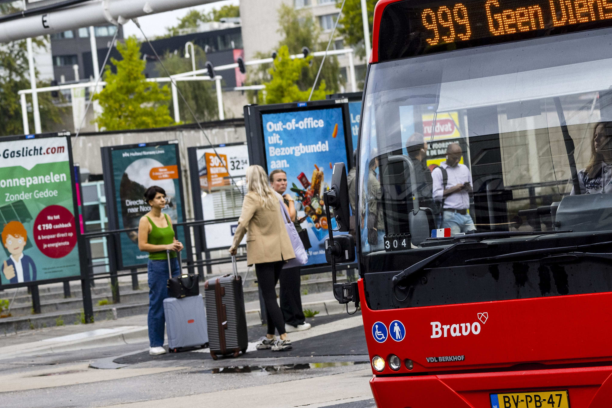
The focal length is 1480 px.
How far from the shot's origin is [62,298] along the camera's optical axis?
1130 inches

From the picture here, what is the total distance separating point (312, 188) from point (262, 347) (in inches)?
174

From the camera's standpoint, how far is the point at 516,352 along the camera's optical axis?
25.2 feet

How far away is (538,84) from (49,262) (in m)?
16.6

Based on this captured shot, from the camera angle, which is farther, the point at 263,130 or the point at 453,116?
the point at 263,130

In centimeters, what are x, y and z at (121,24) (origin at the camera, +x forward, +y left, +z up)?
(2488, 310, 302)

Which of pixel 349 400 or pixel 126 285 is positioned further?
pixel 126 285

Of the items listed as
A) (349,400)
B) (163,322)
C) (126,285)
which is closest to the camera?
(349,400)

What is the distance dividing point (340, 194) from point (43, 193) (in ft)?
50.3

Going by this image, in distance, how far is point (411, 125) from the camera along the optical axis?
8145 millimetres

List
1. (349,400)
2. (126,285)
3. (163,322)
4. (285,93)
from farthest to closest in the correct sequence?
(285,93), (126,285), (163,322), (349,400)

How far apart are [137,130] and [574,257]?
36.1m

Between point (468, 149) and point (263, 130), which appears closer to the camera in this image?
point (468, 149)

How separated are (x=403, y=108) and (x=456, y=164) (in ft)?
1.68

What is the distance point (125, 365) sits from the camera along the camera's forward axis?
57.5 ft

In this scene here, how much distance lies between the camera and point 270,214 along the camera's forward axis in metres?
16.1

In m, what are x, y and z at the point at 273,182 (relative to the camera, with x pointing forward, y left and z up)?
(17.26, 0.38, 0.25)

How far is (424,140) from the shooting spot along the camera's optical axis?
8122mm

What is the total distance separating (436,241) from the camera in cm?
799

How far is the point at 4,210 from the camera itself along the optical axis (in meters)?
23.0

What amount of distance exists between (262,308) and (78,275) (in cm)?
566

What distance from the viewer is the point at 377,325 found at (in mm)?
8264

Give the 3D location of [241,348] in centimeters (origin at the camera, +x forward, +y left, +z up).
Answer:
(1655, 71, -161)
